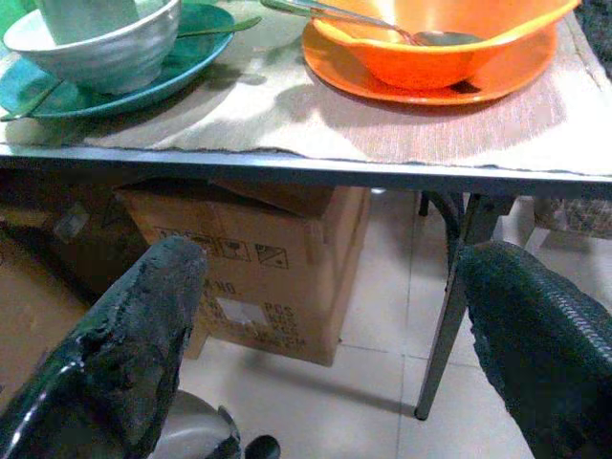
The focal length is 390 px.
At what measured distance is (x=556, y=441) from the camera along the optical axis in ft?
0.220

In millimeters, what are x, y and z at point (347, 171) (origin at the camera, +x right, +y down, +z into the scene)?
(30, -37, 268)

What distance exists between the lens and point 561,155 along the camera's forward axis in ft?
0.802

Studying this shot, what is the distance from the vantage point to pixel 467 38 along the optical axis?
343 mm

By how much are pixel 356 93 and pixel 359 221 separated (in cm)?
55.6

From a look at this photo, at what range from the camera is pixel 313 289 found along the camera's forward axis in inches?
25.29

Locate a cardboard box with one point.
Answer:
(259,259)

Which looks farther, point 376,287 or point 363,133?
point 376,287

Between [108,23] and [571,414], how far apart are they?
15.54 inches

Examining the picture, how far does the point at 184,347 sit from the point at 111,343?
2.4 centimetres

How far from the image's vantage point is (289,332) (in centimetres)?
79.4

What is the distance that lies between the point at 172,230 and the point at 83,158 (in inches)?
13.12

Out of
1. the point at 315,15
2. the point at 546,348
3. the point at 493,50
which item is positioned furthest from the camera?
the point at 315,15

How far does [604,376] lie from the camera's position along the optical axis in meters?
0.056

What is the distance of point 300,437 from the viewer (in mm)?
789

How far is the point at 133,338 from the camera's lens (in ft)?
0.212

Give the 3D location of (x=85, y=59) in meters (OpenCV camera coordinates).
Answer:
(-0.171, -0.130, 0.300)

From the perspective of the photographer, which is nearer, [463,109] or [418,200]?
[463,109]
